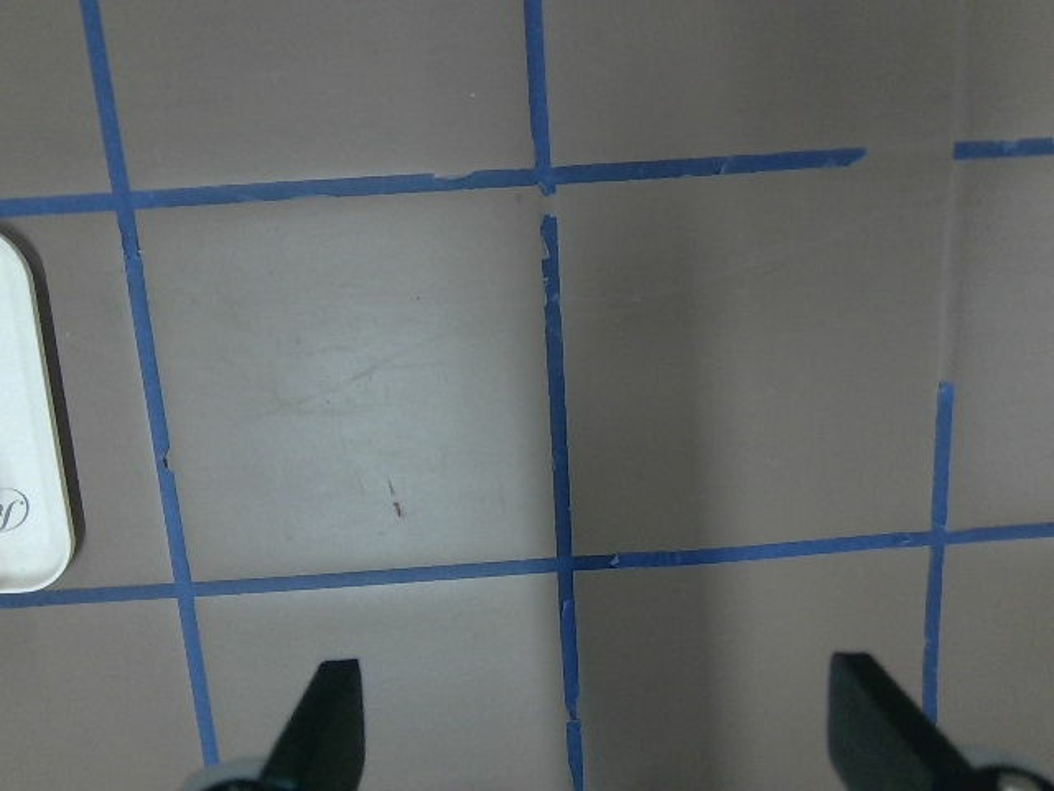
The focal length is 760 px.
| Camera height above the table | 18 inches |
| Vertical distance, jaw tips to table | 12 inches |
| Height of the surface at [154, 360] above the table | 0 inches |
